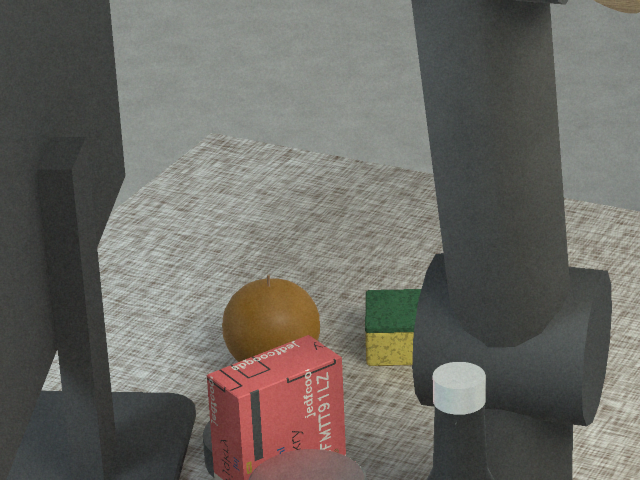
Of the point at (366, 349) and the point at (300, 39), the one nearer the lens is the point at (366, 349).
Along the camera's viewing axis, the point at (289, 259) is 2.02 m out.
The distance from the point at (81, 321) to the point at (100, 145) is 0.22 m.
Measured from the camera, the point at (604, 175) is 4.00 m away.
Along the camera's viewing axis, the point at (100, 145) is 1.79 m out.
